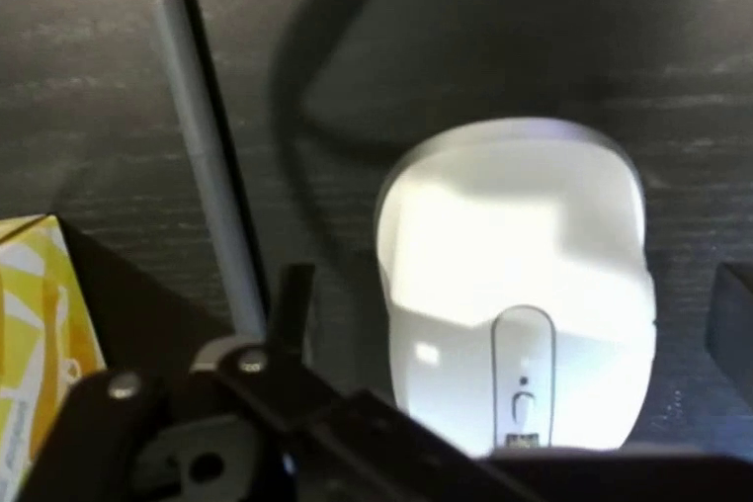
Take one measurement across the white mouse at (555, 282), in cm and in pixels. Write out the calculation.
Actual size ≈ 5.7 cm
Edge pixels: (384, 301), (649, 273)
Size in pixels = √((649 − 384)² + (301 − 273)²) = 266 px
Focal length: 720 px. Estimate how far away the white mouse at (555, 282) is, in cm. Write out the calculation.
Depth = focal length × actual size / size in pixels = 720 × 5.7 / 266 = 15.4 cm
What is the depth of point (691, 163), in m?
0.172
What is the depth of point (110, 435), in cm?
9.6
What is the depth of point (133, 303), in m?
0.191
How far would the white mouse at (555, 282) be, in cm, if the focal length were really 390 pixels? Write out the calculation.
Depth = focal length × actual size / size in pixels = 390 × 5.7 / 266 = 8.4 cm
